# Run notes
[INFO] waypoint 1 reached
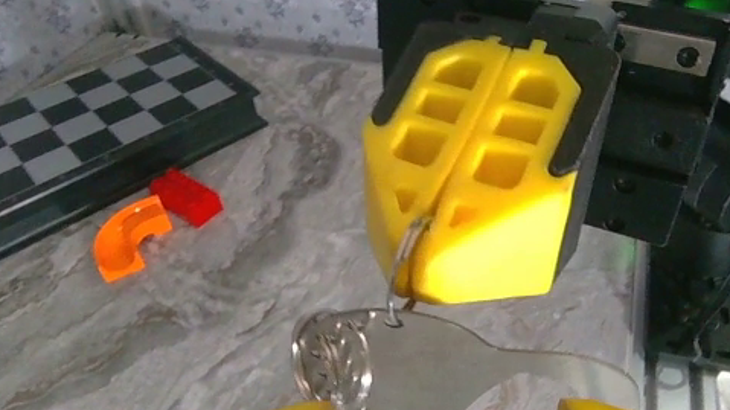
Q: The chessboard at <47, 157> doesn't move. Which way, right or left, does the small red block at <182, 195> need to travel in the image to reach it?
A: left
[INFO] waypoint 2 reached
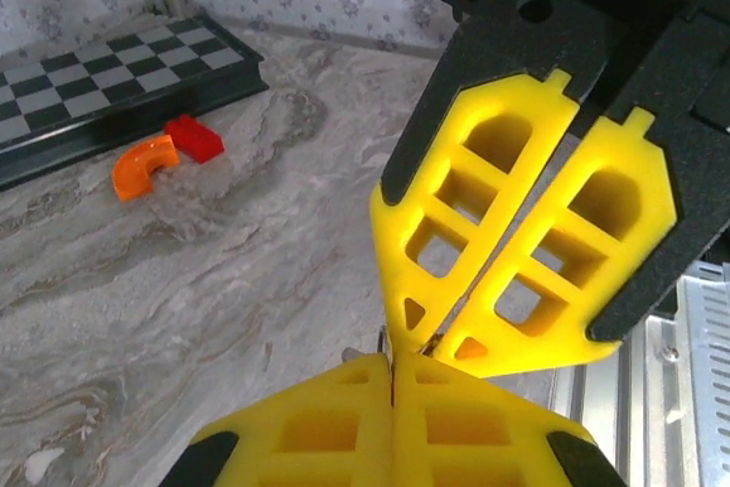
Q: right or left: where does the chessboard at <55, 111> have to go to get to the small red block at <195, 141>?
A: right
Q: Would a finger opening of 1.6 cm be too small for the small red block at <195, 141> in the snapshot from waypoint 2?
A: yes
